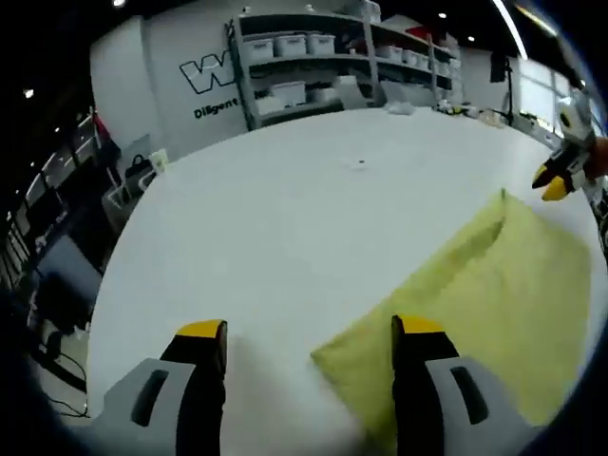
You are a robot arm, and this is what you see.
depth to the spot at pixel 176,122 ... 65.9 in
further back: the spot at pixel 430,274 or the spot at pixel 211,187 ... the spot at pixel 211,187
the spot at pixel 173,130 vs the spot at pixel 294,292 nearer ... the spot at pixel 294,292
estimated depth of the spot at pixel 300,245 ... 7.7 in
the spot at pixel 222,65 range from camera ... 61.9 in
